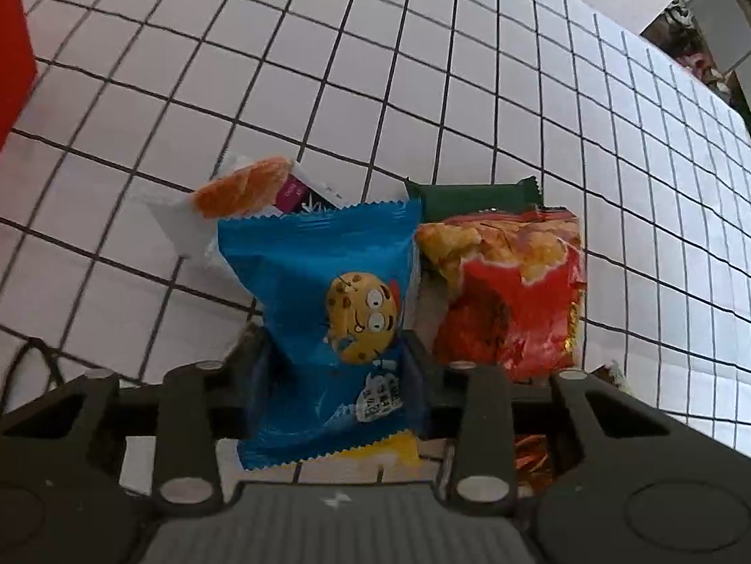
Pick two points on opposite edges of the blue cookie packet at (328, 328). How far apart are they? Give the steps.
Real size ≈ 6.9 cm
Opposite edges: (318, 212), (340, 450)
Size in pixels = √((340 - 318)² + (450 - 212)²) = 239 px
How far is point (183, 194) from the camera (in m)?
0.233
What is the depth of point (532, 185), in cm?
28.5
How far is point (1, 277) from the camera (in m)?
0.191
